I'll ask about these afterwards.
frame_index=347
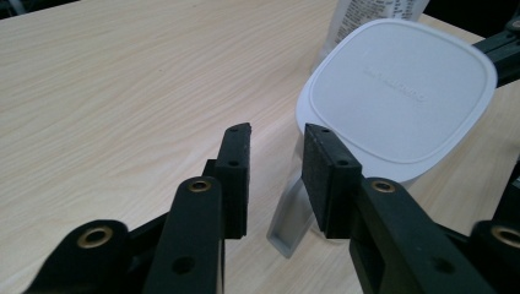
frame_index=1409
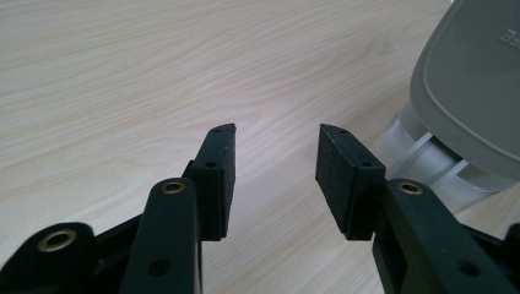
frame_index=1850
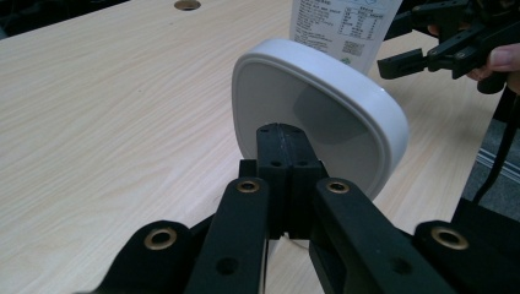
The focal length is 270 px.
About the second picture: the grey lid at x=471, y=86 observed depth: 0.108m.
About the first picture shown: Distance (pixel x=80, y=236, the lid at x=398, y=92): 0.150m.
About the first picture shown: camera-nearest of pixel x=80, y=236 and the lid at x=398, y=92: Pixel x=80, y=236.
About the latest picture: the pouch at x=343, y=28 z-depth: 0.277m.
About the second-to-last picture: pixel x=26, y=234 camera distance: 0.165m.
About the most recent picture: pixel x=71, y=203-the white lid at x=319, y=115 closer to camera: The white lid at x=319, y=115.
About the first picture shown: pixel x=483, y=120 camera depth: 0.317m.
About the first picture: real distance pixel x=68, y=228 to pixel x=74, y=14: 0.346m.
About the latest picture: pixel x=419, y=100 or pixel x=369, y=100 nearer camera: Pixel x=369, y=100.
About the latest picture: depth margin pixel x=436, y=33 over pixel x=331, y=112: 0.187m.
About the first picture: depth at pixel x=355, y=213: 0.081m.
